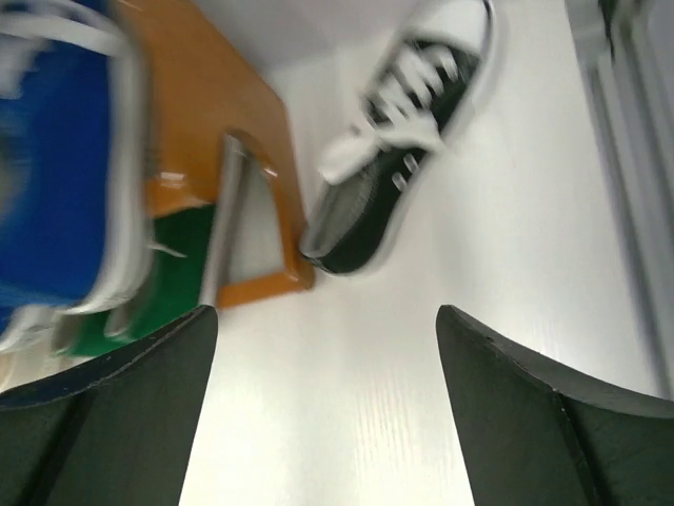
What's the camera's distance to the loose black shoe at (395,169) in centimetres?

approx. 30.0 cm

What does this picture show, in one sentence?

It shows a gripper's view of a white surface with a black and white sneaker on it, beside an orange-brown rack-like object and some blue and green items.

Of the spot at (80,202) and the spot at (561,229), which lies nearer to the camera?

the spot at (80,202)

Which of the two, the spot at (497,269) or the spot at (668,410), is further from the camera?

the spot at (497,269)

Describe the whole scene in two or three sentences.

A black sneaker with white laces lies on a white surface, beyond the two dark jaws of a gripper. On the left is an orange-brown rack-like object with blurry blue and green items, at least one of which looks like a shoe with a white edge. A grey metallic-looking edge runs along the right side.

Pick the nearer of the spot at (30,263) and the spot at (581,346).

the spot at (30,263)

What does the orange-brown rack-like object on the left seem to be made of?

It seems to be made of wood.

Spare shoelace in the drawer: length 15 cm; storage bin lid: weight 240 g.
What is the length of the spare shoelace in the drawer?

The spare shoelace is 15 cm long.

